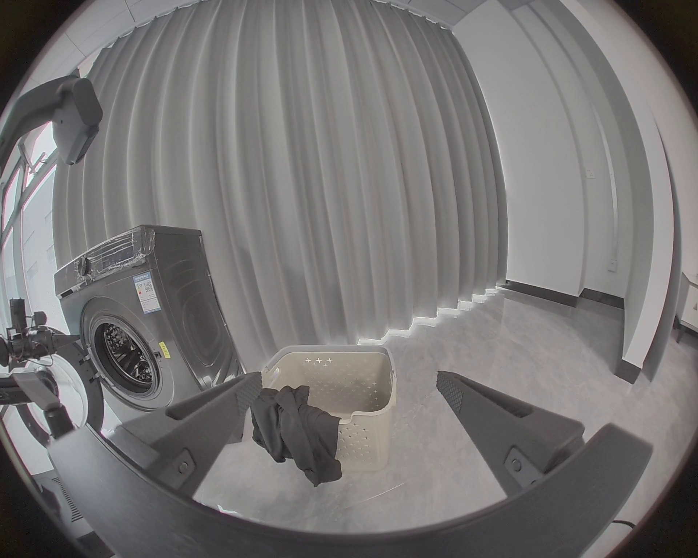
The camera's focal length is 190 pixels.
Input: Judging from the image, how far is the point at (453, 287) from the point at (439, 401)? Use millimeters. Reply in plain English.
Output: A string stretched from the point at (453, 287) to the point at (439, 401) would measure 859 mm.
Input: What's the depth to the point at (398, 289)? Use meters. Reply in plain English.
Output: Looking through the camera, the point at (398, 289) is about 1.132 m away.
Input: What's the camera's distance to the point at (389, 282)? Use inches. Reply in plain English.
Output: From the viewpoint of this photo, the point at (389, 282) is 44.1 in away.
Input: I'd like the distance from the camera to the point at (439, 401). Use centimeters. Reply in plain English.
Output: Seen from the camera, the point at (439, 401) lies at a depth of 64.4 cm.
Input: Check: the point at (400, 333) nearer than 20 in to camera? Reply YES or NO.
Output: NO
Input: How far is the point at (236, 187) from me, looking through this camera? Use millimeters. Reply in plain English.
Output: The depth of the point at (236, 187) is 726 mm.
